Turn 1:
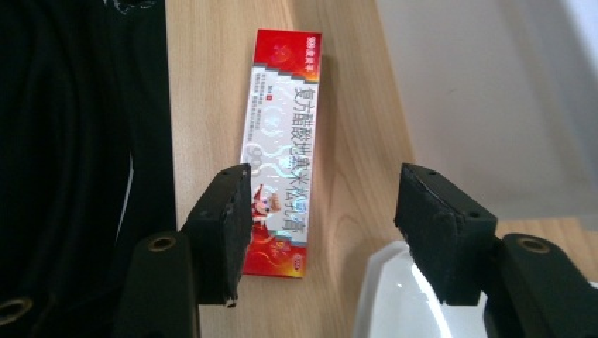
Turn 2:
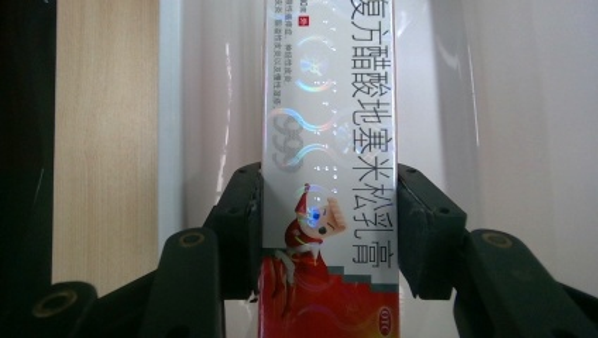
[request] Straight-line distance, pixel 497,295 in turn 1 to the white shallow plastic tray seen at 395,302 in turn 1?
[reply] 11.6 centimetres
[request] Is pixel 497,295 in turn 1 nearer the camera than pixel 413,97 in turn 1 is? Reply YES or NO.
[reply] YES
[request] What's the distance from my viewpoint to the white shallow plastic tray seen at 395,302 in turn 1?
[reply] 17.0 centimetres
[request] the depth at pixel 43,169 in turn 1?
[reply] 21.1 centimetres
